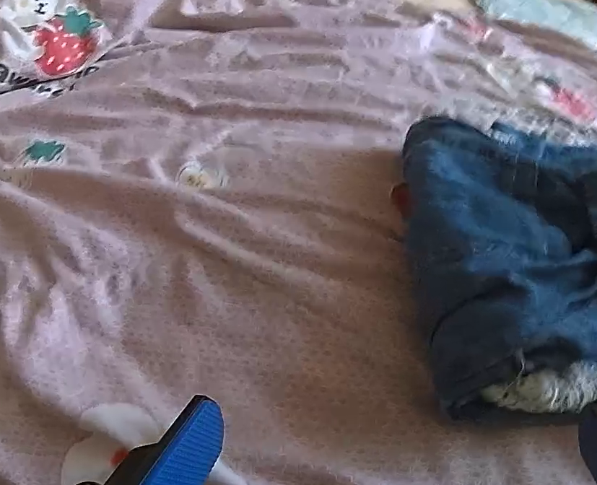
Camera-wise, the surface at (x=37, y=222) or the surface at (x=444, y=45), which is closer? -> the surface at (x=37, y=222)
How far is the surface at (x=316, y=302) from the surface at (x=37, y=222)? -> 17.3 centimetres
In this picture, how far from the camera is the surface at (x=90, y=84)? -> 37.6 centimetres
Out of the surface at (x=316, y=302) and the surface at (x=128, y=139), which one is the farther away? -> the surface at (x=128, y=139)
